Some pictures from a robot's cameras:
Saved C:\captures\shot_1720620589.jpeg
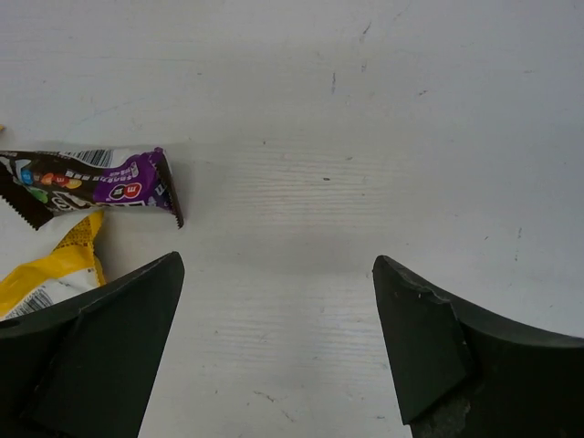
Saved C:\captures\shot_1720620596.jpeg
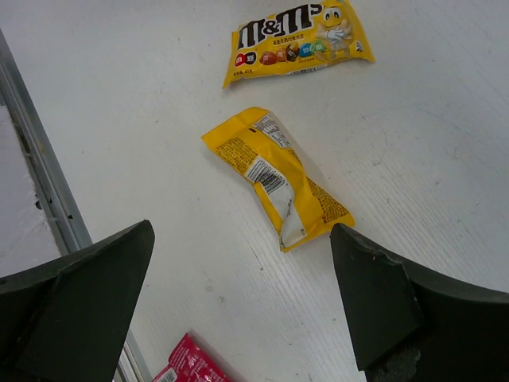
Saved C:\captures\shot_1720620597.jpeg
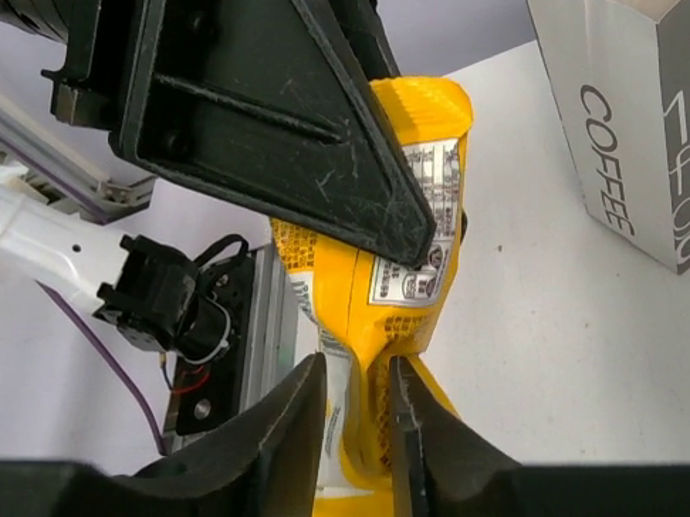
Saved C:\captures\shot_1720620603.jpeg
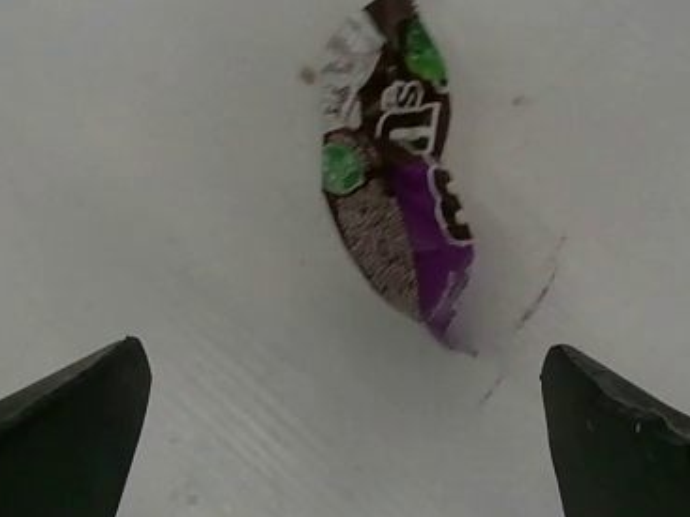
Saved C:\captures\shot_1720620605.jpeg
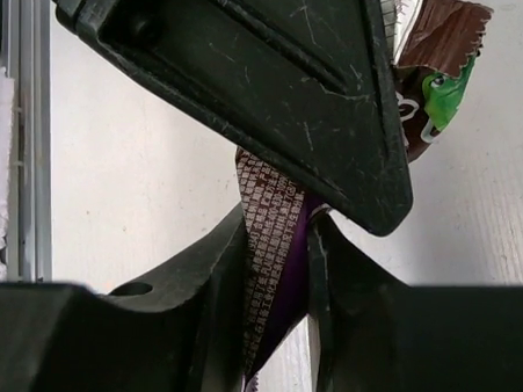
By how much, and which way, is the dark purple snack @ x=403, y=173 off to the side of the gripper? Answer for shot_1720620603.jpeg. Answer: 1.4 centimetres right, roughly.
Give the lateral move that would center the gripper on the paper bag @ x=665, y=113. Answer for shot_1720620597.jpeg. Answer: 14.7 centimetres right, more or less.
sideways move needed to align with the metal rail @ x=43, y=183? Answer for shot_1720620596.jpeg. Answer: 25.2 centimetres left, more or less.
